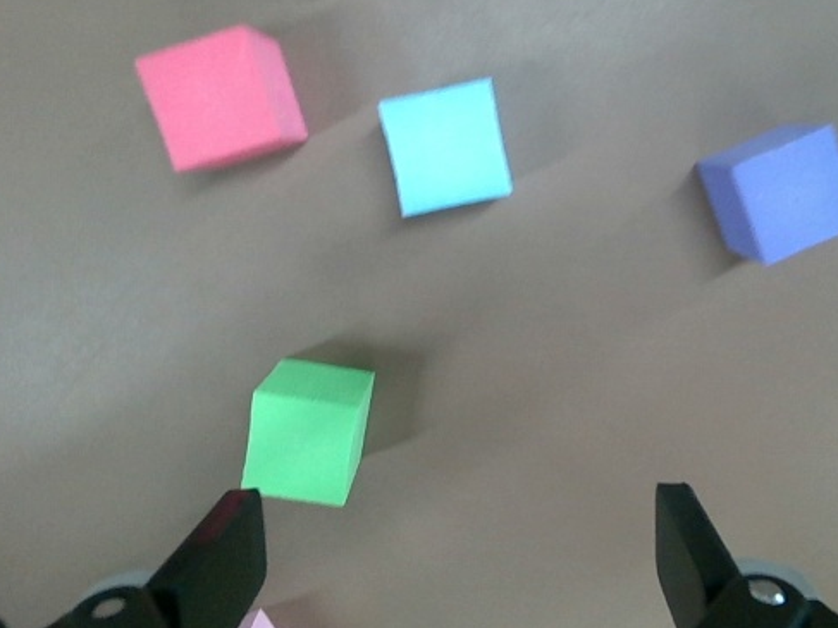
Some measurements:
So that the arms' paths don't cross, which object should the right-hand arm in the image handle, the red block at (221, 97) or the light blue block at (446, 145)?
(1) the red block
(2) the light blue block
(2) the light blue block
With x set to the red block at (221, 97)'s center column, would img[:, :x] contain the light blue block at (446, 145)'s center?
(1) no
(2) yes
(1) no
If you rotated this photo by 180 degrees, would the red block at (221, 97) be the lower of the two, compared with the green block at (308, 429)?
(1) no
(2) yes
(2) yes
